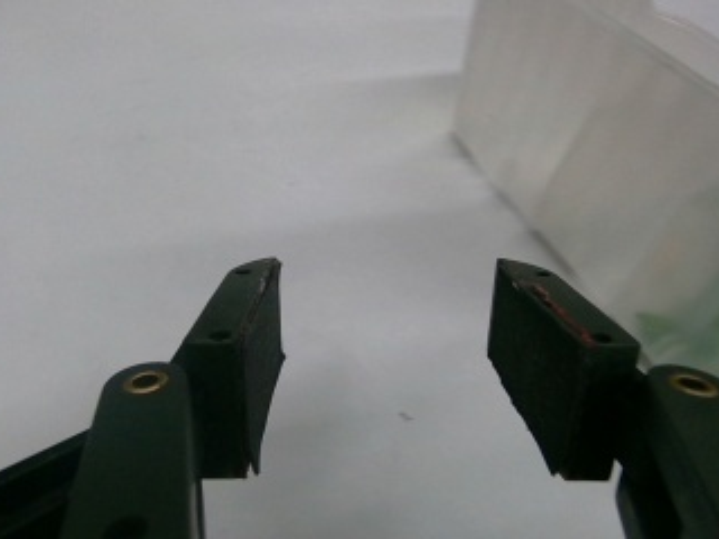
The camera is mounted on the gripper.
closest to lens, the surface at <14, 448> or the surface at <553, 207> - the surface at <14, 448>
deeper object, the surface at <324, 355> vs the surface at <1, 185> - the surface at <1, 185>
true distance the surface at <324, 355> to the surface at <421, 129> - 0.151 metres
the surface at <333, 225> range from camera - 0.216 metres
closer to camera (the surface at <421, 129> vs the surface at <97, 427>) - the surface at <97, 427>
